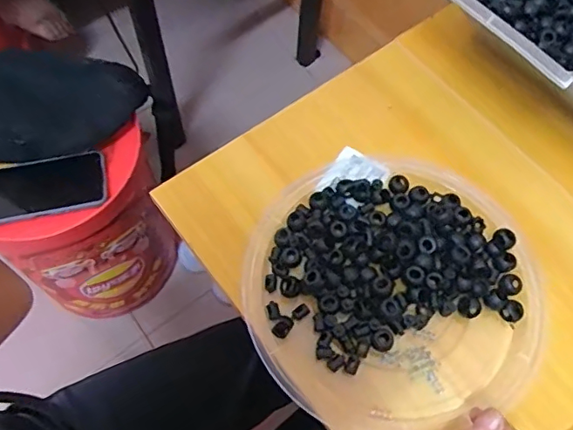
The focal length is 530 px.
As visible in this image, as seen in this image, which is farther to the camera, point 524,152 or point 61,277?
point 61,277

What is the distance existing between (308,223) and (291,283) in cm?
5.8

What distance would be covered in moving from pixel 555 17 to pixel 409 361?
0.35 metres

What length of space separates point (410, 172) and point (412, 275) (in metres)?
0.10

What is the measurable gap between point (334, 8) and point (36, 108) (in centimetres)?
71.0

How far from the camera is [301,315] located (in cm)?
42.3

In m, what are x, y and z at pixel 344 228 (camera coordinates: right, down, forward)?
(0.049, 0.011, 0.453)

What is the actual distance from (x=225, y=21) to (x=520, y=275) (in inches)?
43.02

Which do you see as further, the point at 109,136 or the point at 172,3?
the point at 172,3

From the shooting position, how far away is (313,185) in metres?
0.48

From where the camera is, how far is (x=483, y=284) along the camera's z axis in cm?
43.6

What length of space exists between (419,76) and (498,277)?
0.816 ft

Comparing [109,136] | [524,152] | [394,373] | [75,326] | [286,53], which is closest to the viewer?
[394,373]

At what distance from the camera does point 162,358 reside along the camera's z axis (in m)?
0.54

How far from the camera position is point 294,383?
40.2 centimetres

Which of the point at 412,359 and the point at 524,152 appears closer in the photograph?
the point at 412,359

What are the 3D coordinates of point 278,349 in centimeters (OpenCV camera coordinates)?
(-0.6, 10.4, 41.0)

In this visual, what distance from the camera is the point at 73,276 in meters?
0.74

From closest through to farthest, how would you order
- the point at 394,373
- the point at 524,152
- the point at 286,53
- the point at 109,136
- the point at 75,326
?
the point at 394,373
the point at 524,152
the point at 109,136
the point at 75,326
the point at 286,53

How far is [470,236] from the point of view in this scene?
1.486ft

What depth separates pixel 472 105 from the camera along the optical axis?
0.60 metres

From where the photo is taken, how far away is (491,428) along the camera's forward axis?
0.34 meters

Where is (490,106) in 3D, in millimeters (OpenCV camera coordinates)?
(221, -117, 595)
